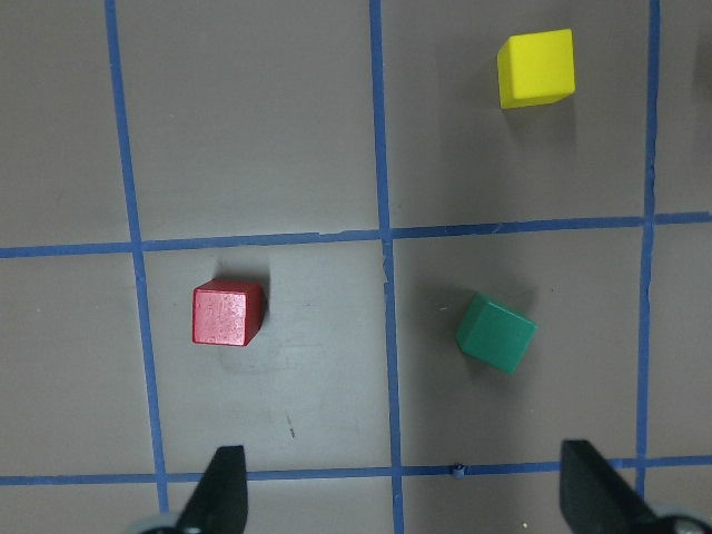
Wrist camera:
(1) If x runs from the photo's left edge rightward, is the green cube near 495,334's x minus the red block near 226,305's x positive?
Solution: Yes.
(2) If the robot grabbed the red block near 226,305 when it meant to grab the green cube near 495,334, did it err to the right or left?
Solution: Left.
